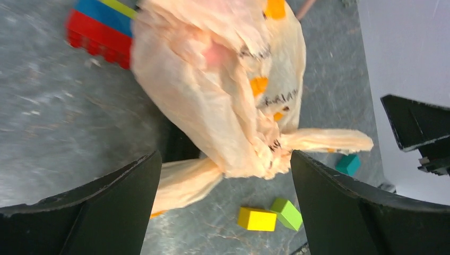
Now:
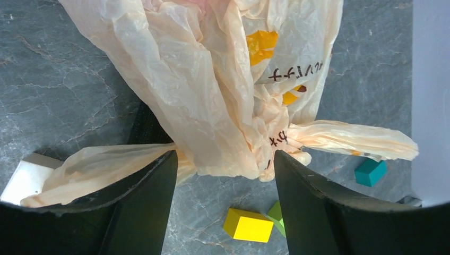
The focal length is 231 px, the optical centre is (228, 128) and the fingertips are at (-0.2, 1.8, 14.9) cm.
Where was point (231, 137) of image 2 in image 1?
[245, 147]
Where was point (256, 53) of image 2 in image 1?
[254, 90]
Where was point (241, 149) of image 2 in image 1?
[252, 155]
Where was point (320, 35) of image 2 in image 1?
[293, 73]
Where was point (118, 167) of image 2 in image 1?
[168, 179]
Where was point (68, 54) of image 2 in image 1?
[115, 102]
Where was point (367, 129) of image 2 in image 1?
[335, 131]
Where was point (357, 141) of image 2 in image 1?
[330, 141]
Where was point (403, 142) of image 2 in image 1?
[361, 138]
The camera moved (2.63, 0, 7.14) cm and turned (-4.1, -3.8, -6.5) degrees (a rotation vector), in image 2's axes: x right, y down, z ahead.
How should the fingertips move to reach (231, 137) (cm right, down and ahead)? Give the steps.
Same point in image 1: (245, 147)
Lens distortion: small
Corrected for the turn = (245, 147) rotated by (4.1, 3.8, 6.5) degrees = (259, 133)
Shift in x = 259 - 231 = 28 px
Pixels from centre = 259 - 228 = 31 px
Depth = (focal length * move right - pixels from centre * move ahead) / shift = (231 * 2.63 - 31 * 7.14) / 28 = (607.53 - 221.34) / 28 = 386.19 / 28 = 13.8 cm
Right of the camera = (x - centre x) * depth / focal length = (231 - 228) * 13.8 / 231 = 0.2 cm
Down from the camera = (y - centre y) * depth / focal length = (137 - 128) * 13.8 / 231 = 0.5 cm
Offset = (right, down, depth) - fingertips = (0.2, 0.5, 13.8) - (-0.2, 1.8, 14.9) = (0.4, -1.3, -1.1) cm
Between the fingers? maybe
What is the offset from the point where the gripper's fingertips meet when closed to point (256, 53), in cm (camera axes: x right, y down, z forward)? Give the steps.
Same point in image 1: (254, 90)
Lens distortion: small
Corrected for the turn = (254, 90) rotated by (4.1, 3.8, 6.5) degrees = (275, 77)
Shift in y = 77 - 53 = 24 px
Pixels from centre = 77 - 128 = -51 px
Depth = (focal length * move down - pixels from centre * move ahead) / shift = (231 * 0 - (-51) * 7.14) / 24 = (0 - (-364.14)) / 24 = 364.14 / 24 = 15.2 cm
Right of the camera = (x - centre x) * depth / focal length = (256 - 228) * 15.2 / 231 = 1.8 cm
Down from the camera = (y - centre y) * depth / focal length = (53 - 128) * 15.2 / 231 = -4.9 cm
Offset = (right, down, depth) - fingertips = (1.8, -4.9, 15.2) - (-0.2, 1.8, 14.9) = (2.0, -6.7, 0.3) cm
Between the fingers? no
